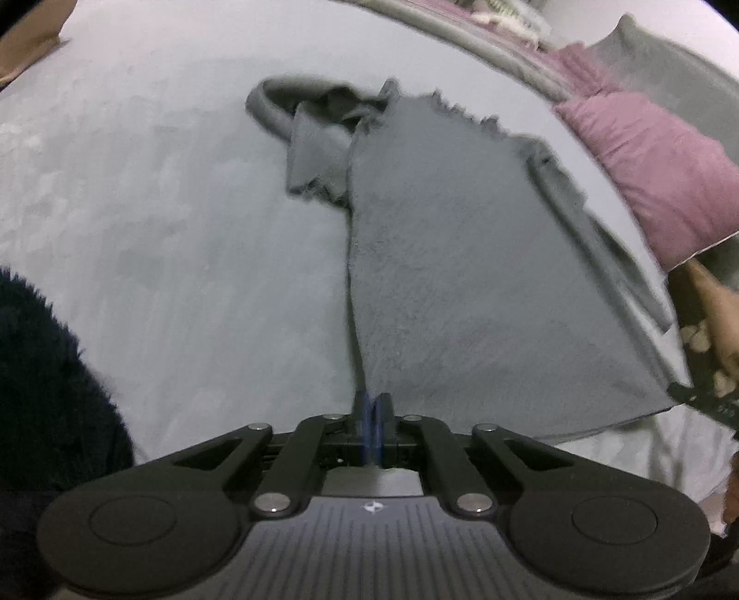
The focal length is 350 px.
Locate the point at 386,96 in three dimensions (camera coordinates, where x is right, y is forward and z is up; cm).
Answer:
(1.7, 34.7, 26.4)

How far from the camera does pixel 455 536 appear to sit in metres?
0.049

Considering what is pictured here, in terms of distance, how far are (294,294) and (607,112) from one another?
101.8cm

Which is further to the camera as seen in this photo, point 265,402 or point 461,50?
point 461,50

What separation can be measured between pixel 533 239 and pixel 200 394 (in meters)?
0.345

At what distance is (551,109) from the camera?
81.2 cm

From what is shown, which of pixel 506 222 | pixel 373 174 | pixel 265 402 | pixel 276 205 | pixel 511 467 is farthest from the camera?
pixel 506 222

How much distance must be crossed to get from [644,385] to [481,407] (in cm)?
25.8

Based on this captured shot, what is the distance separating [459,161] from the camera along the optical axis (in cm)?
36.3

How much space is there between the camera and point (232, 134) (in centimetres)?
25.3

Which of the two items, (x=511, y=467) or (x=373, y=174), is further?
(x=373, y=174)

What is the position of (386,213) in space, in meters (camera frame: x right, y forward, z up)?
(0.011, 0.269, 0.086)

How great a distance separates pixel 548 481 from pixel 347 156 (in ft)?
0.962

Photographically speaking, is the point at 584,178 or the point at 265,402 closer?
the point at 265,402

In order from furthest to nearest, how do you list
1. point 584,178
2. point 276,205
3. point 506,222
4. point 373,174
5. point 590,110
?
point 590,110
point 584,178
point 506,222
point 373,174
point 276,205

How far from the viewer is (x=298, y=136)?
26.4 cm

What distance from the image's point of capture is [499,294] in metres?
0.273

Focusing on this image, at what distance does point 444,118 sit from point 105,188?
416 millimetres

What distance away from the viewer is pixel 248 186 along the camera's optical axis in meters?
0.233

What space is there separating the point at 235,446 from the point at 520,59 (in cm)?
123.1

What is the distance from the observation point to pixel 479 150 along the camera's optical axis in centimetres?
40.2

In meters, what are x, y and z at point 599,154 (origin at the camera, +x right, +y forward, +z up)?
(0.595, 0.679, 0.433)

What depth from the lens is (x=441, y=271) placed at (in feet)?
0.851
